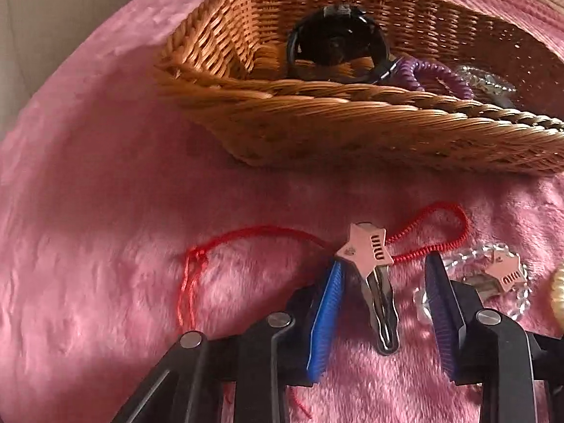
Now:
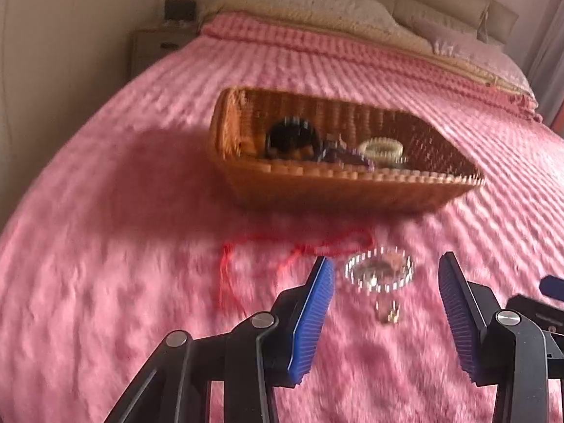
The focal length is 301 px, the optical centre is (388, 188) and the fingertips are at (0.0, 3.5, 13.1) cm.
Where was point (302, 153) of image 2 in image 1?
[354, 67]
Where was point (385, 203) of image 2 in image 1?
[490, 161]
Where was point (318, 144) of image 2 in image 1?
[382, 53]
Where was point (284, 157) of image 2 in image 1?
[320, 74]
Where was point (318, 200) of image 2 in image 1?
[377, 152]
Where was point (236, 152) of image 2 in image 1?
[241, 67]
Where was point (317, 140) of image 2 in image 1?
[381, 46]
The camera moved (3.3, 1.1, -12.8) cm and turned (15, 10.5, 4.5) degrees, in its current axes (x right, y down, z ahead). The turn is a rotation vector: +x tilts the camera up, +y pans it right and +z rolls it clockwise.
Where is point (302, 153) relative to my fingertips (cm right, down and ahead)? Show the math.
In image 1: (354, 67)
Lens distortion: small
With the camera's turn undone = (354, 67) rotated by (-15, -10.5, -4.5) degrees = (294, 154)
Shift in x = 294 − 302 = -8 px, too small to triangulate
Depth ≈ 29.7 cm
Right of the camera ≈ -8.7 cm
Down from the camera ≈ -3.5 cm
From the fingertips = (right, down, depth) − fingertips = (-8.7, -3.5, 29.7) − (0.0, 3.5, 13.1) = (-8.7, -7.0, 16.6) cm
Between the fingers? no
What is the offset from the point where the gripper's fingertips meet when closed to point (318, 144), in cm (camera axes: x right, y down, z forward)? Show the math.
In image 1: (382, 53)
Lens distortion: small
With the camera's turn undone = (382, 53) rotated by (-15, -10.5, -4.5) degrees = (321, 141)
Shift in x = 321 − 318 = 3 px, too small to triangulate
Depth ≈ 30.0 cm
Right of the camera = (x − centre x) × depth ÷ focal length = (318 − 388) × 30.0 ÷ 301 = -7.0 cm
Down from the camera = (y − centre y) × depth ÷ focal length = (144 − 188) × 30.0 ÷ 301 = -4.4 cm
From the fingertips = (right, down, depth) − fingertips = (-7.0, -4.4, 30.0) − (0.0, 3.5, 13.1) = (-7.0, -7.9, 16.9) cm
Between the fingers? no
